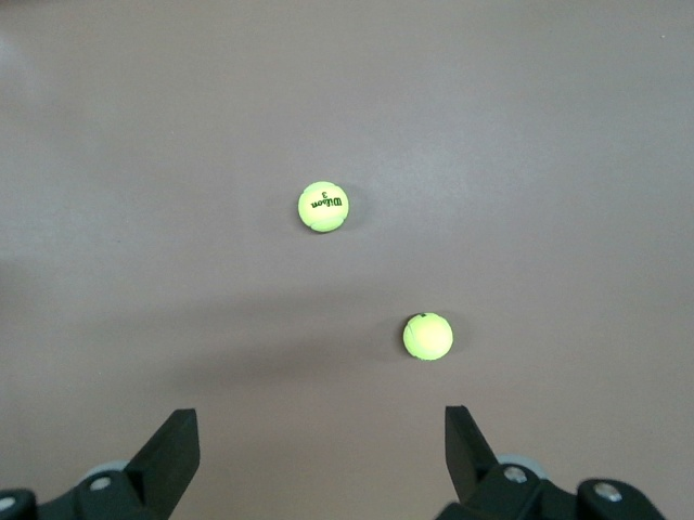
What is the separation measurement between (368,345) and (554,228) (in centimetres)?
32.5

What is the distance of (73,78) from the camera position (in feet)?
1.959

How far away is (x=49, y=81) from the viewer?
0.598m

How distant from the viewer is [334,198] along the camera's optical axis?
0.553 m

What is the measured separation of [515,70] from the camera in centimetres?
59.4

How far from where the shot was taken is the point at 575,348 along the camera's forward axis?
0.630 m

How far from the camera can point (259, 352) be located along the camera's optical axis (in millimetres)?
631

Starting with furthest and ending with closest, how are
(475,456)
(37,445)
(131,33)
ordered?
(37,445) → (131,33) → (475,456)

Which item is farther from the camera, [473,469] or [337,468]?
[337,468]

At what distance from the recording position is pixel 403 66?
0.595 metres

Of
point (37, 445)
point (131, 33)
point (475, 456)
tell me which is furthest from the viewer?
point (37, 445)

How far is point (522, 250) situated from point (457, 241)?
0.098 metres

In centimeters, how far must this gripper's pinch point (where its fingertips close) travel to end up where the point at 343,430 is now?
51.9

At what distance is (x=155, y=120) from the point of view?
60.2 centimetres

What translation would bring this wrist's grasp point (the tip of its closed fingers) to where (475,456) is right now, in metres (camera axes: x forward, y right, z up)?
(-0.048, 0.046, 0.006)

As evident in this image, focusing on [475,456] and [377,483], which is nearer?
[475,456]

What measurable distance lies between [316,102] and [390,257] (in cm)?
24.8

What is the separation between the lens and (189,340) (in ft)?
2.064

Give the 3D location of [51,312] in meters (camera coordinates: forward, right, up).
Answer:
(0.626, -0.449, -0.077)

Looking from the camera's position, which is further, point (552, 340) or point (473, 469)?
point (552, 340)

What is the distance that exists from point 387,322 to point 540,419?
0.282 m

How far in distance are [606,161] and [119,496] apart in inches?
27.24

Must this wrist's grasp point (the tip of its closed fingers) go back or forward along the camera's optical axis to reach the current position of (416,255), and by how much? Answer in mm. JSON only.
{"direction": "forward", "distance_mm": 454}

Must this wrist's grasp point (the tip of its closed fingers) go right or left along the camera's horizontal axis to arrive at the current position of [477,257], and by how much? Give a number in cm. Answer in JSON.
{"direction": "right", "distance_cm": 19.9}

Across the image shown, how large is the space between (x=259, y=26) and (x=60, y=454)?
2.341 feet

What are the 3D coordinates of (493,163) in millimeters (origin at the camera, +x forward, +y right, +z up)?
(606, 209, 143)

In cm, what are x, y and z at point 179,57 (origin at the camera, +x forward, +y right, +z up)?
(59.4, -24.3, 29.1)
